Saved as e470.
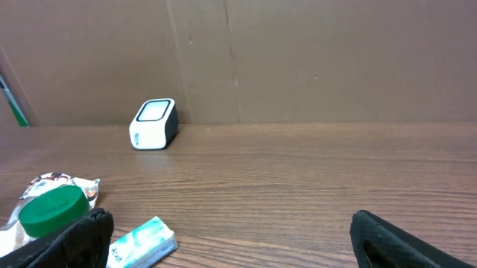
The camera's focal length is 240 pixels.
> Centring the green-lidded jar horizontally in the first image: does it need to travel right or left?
right
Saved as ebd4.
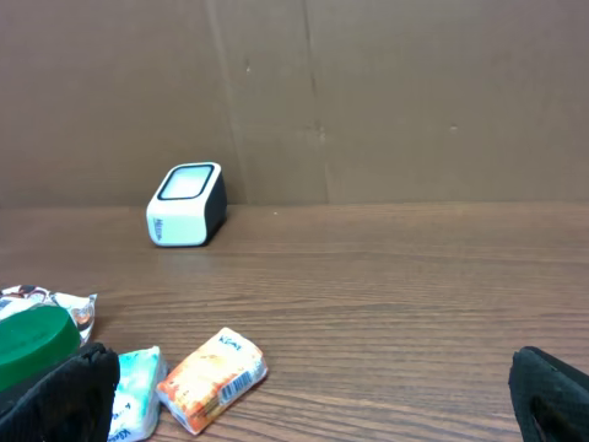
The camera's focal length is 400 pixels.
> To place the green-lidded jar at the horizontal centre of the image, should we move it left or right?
right
